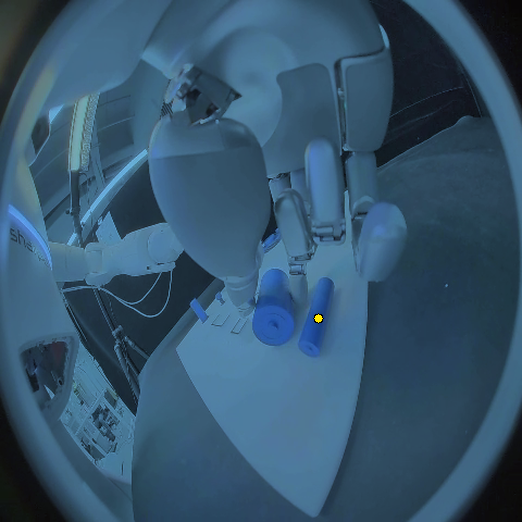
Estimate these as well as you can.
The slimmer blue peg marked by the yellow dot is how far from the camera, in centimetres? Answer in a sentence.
The slimmer blue peg marked by the yellow dot sits about 8.5 cm away.
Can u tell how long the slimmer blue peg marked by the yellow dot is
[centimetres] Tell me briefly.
4.9 cm or so.
